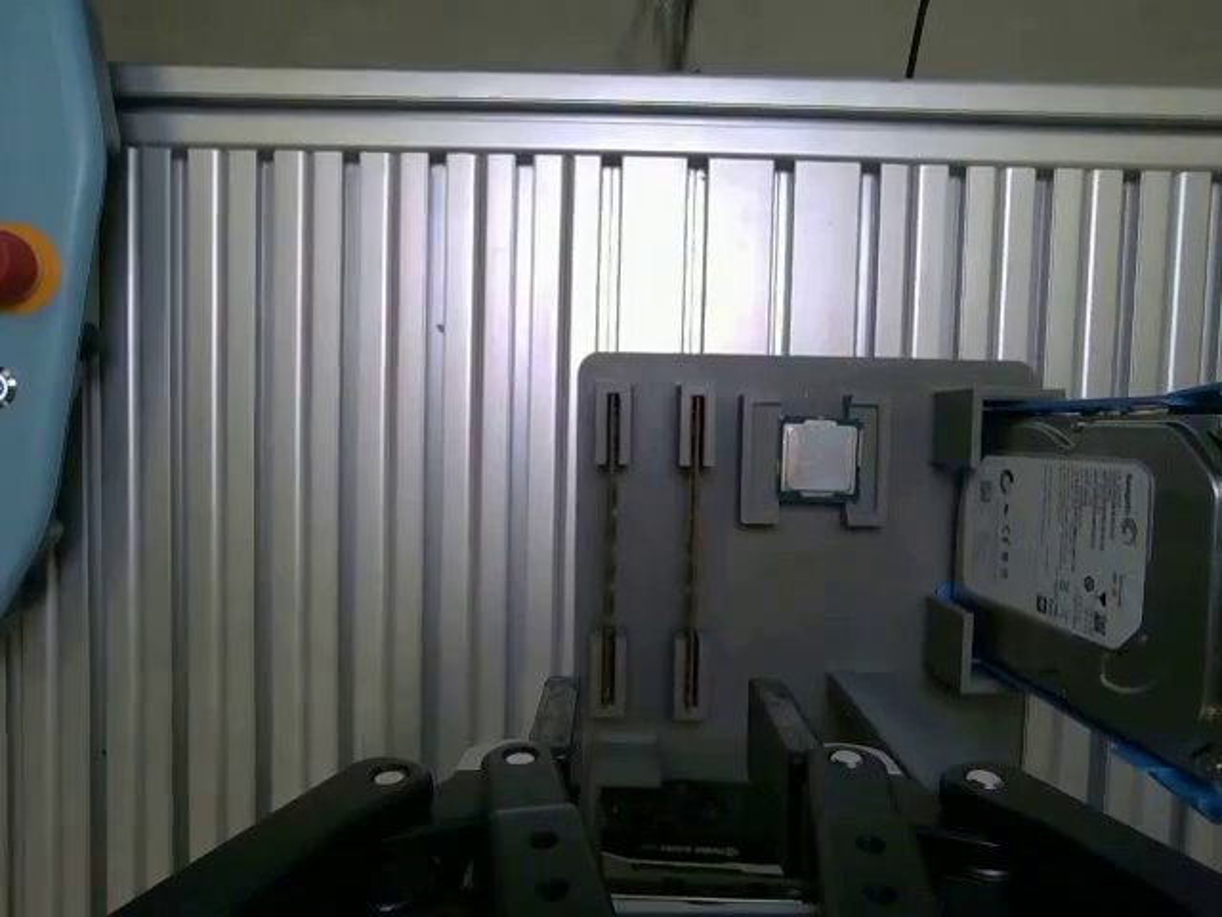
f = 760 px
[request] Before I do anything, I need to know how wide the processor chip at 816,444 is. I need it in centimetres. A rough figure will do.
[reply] 3
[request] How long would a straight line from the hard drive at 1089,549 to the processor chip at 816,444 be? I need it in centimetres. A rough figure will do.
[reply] 11
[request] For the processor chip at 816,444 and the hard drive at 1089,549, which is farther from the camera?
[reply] processor chip
